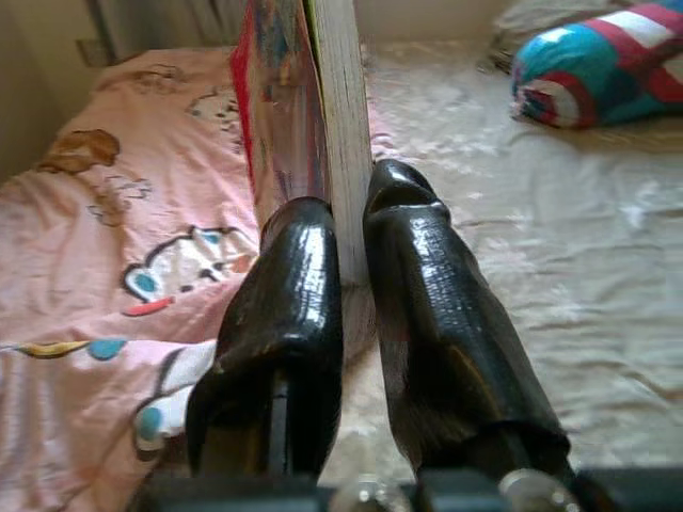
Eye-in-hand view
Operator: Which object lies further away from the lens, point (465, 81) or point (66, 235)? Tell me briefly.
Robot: Point (465, 81) is further.
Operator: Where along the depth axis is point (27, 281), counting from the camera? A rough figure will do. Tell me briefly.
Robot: About 57cm.
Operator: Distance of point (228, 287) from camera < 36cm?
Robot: No.
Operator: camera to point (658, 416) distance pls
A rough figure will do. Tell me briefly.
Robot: Roughly 45cm from the viewpoint.
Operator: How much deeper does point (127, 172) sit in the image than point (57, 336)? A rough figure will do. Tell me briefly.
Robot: About 31cm.
